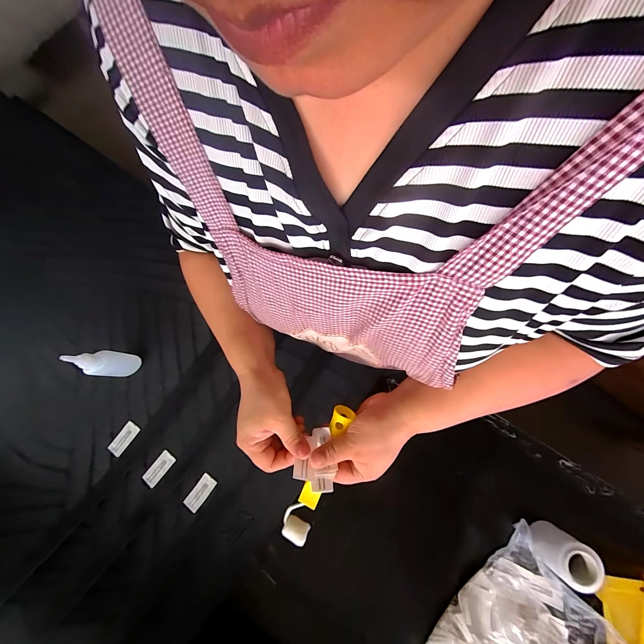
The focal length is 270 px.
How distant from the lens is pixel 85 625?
1.161 feet

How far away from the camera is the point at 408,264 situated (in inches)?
7.75

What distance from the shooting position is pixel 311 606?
40.5 cm

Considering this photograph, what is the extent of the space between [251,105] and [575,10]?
0.509 ft

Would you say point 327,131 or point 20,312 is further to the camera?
point 20,312

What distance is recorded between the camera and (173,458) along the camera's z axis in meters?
0.45

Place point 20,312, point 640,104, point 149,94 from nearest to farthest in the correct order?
point 640,104
point 149,94
point 20,312

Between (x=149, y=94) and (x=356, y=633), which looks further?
(x=356, y=633)

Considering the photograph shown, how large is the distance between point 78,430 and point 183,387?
0.18 metres

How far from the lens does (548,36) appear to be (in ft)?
0.36

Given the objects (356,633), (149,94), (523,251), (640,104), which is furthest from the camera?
(356,633)

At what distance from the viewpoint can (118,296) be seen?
22.65 inches

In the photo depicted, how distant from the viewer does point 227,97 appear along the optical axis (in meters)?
0.17

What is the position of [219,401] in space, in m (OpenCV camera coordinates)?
(-0.175, 0.137, 0.467)

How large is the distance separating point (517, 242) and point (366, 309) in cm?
11.9

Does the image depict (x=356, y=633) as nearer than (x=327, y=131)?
No

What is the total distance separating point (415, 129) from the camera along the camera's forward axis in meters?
0.14

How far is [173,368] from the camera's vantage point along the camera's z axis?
18.85 inches

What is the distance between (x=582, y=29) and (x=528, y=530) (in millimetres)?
517

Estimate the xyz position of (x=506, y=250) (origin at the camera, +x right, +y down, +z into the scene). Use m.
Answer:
(0.109, -0.042, 0.160)

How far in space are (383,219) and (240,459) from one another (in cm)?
43.2

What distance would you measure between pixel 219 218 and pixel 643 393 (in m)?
1.38

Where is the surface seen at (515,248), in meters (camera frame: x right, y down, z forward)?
(0.112, -0.043, 0.158)
